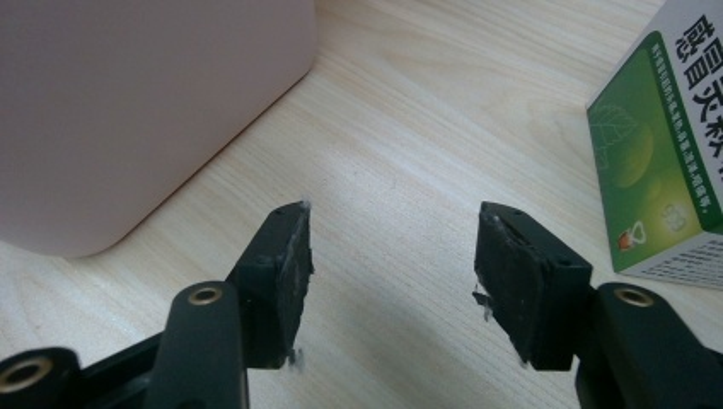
Measured from the camera, the surface at (655, 273) sits behind the surface at (50, 130) by 33 millimetres.
Seen from the camera, of the pink box at (128, 109) and the surface at (672, 297) the further one is the surface at (672, 297).
A string stretched from the surface at (50, 130) to the green carton at (665, 161) would measure 183 millimetres.
The range from the camera to the surface at (121, 339) is 124 millimetres.
